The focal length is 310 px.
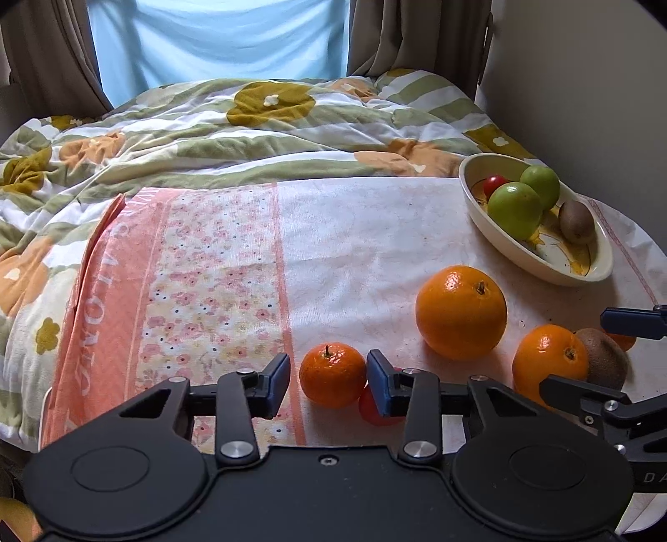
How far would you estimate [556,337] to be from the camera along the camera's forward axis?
15.5 centimetres

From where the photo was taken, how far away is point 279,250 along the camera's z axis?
242 mm

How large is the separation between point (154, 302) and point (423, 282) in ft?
0.668

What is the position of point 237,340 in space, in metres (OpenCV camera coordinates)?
(-0.059, 0.033, 0.193)

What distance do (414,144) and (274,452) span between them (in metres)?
0.801

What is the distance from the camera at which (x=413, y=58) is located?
0.917 meters

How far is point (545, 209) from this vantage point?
28.2 cm

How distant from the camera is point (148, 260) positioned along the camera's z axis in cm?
23.0

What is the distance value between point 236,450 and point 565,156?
120.2cm

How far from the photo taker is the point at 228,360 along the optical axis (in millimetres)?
185

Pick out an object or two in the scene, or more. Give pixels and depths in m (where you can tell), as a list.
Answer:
- wall (584, 84)
- small mandarin (332, 374): 0.143 m
- red tomato (372, 410)
- rumpled flowered duvet (249, 124): 0.734 m

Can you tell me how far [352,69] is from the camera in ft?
3.496

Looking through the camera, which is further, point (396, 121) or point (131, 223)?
point (396, 121)

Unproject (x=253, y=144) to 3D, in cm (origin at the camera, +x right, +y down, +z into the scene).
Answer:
(-17.7, -34.3, 66.2)

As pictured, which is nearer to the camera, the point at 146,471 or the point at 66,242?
the point at 146,471

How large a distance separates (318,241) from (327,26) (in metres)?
1.349

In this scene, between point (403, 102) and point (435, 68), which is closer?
point (403, 102)

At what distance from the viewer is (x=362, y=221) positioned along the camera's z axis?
0.879 ft
